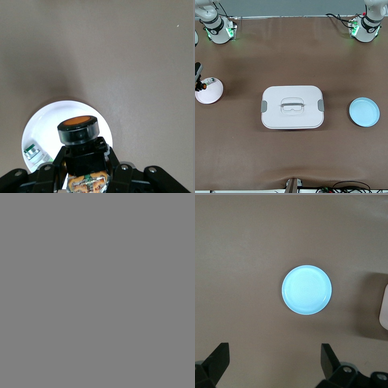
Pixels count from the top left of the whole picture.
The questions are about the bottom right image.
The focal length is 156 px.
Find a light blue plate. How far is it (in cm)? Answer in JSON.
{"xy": [307, 290], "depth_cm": 59.2}
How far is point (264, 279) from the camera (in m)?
0.595
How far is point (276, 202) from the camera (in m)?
0.568
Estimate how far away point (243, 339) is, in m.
0.616
